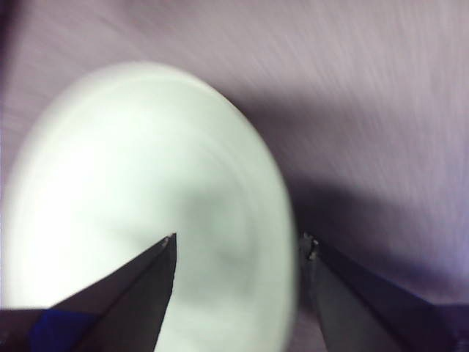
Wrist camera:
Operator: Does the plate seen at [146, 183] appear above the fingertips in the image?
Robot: Yes.
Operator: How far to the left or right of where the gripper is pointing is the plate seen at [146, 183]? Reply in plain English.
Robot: Lining my fingers up with the plate seen at [146, 183] takes a sideways move of 5.8 cm to the left.
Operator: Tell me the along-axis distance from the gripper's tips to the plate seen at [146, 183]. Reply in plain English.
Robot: Depth-wise, along the approach, the plate seen at [146, 183] lies in front of the fingers by 7.8 cm.
